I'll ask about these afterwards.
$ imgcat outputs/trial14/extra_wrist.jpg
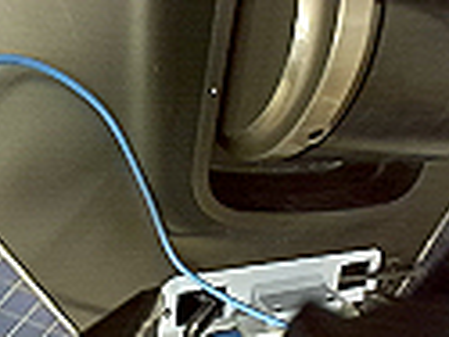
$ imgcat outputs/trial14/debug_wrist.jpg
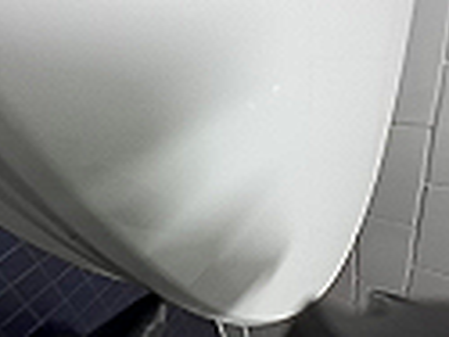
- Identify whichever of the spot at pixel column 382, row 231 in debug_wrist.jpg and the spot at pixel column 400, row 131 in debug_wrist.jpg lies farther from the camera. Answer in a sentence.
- The spot at pixel column 382, row 231 in debug_wrist.jpg lies farther out.
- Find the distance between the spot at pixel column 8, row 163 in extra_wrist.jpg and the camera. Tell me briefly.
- 6.3 in, roughly.
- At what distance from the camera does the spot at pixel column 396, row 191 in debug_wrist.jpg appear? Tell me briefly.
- About 17.7 in.
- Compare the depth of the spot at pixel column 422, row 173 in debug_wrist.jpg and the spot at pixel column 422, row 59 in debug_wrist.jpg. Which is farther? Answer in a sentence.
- That's the spot at pixel column 422, row 173 in debug_wrist.jpg.
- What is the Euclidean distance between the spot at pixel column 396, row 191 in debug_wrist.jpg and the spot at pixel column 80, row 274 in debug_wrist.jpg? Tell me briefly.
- Just about 22.2 in.
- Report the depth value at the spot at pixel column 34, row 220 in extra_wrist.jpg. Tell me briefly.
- Approximately 6.8 in.
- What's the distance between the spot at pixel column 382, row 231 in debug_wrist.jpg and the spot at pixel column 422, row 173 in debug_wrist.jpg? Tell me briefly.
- About 4.8 in, straight-line.
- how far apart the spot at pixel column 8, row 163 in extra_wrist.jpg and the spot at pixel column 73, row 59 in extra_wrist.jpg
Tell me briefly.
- Roughly 2.6 in in a straight line.
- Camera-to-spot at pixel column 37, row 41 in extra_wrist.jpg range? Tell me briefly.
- 6.2 in, roughly.
